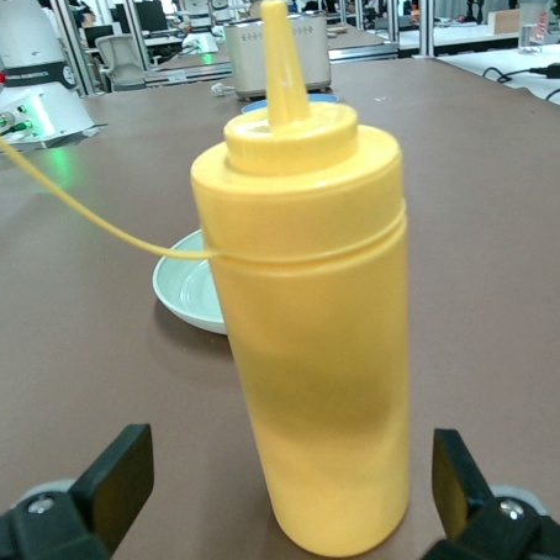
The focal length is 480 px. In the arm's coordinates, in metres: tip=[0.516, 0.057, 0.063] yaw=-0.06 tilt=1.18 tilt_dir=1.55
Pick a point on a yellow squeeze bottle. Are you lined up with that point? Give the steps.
Yellow squeeze bottle: pixel (307, 327)
Spot straight below the gripper: (297, 440)
Gap right in the picture ≈ 0.010 m
Gap up in the picture ≈ -0.004 m
Picture right, in the arm's axes = (cos(yaw), sin(yaw)) = (cos(-0.06), sin(-0.06)) = (0.998, -0.060)
Picture up, in the arm's axes = (-sin(yaw), cos(yaw)) = (0.060, 0.998)
Move = gap right × picture right + gap up × picture up = 0.010 × (0.998, -0.060) + (-0.004) × (0.060, 0.998) = (0.010, -0.005) m
Target = tip + move = (0.516, 0.057) + (0.010, -0.005) = (0.526, 0.052) m
Length of the move = √(0.010² + (-0.005)²) = 0.011 m
Lined up (within 0.02 m)? 0.011 < 0.02, so yes
